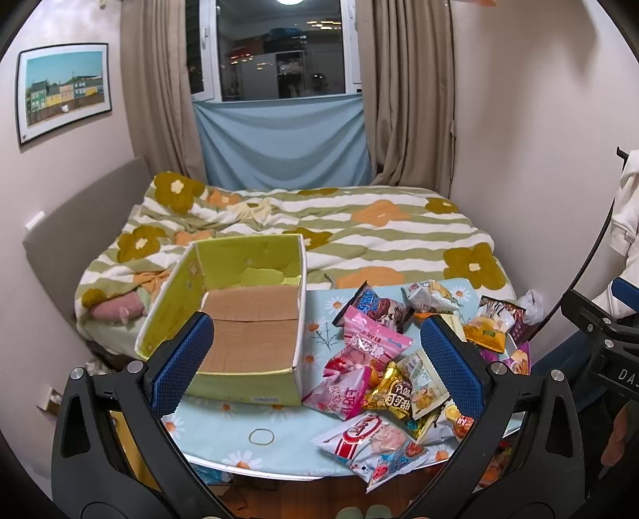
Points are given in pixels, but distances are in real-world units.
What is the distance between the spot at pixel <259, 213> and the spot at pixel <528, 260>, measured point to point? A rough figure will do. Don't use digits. One thousand three hundred four millimetres.
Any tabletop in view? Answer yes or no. Yes.
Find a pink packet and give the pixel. <370, 343>
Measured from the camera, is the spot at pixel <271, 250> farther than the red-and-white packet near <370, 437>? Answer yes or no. Yes.
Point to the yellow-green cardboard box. <240, 319>
